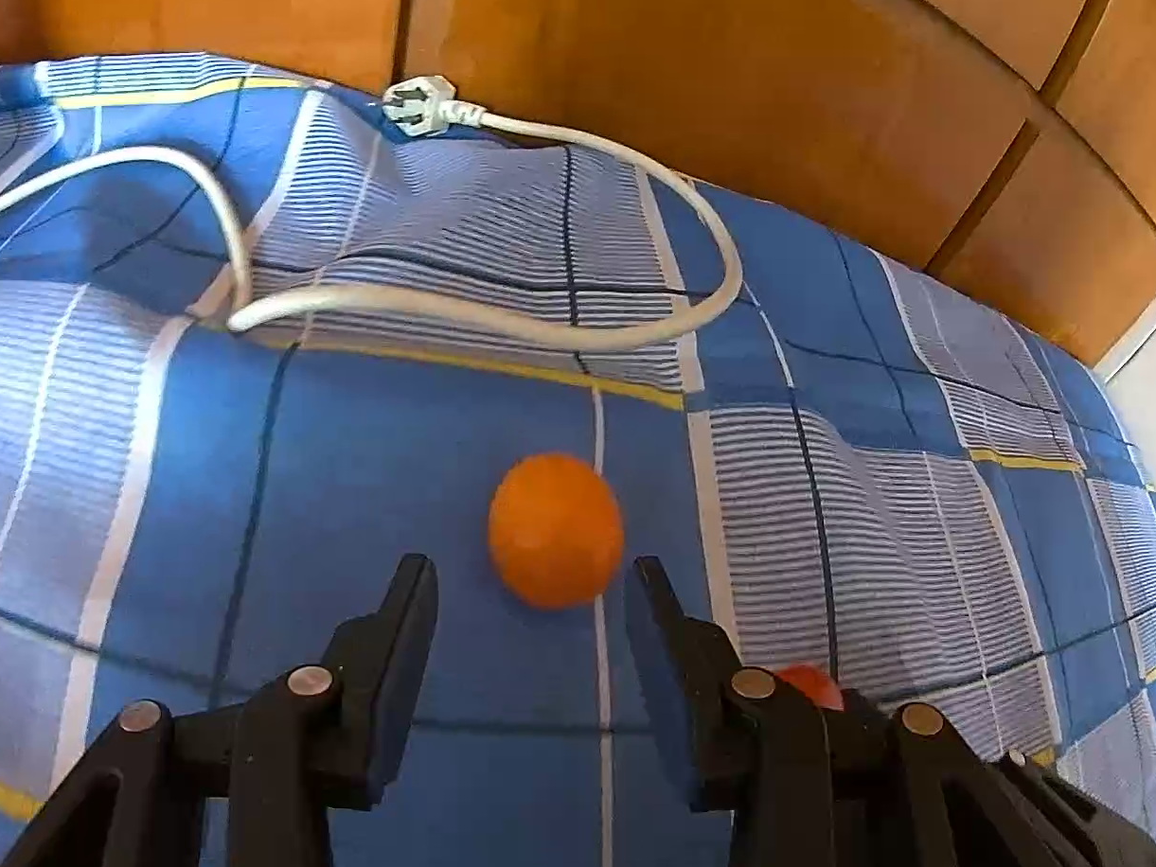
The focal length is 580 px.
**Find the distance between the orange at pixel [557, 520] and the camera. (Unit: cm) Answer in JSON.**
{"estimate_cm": 13.6}

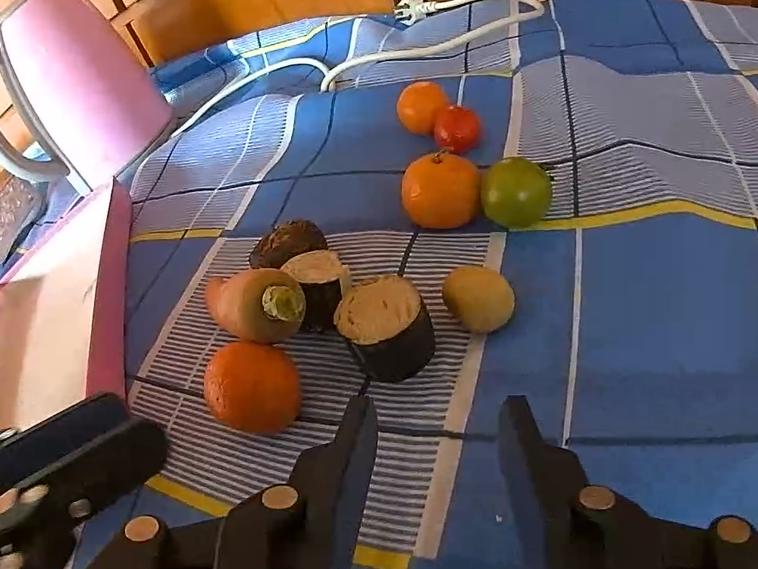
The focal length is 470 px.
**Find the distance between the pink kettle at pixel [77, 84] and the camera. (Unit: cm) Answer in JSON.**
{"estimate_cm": 31.9}

